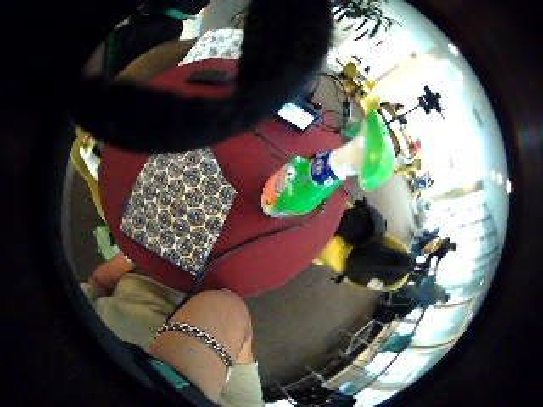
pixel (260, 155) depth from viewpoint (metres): 0.348
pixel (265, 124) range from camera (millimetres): 375
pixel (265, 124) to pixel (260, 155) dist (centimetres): 11.7
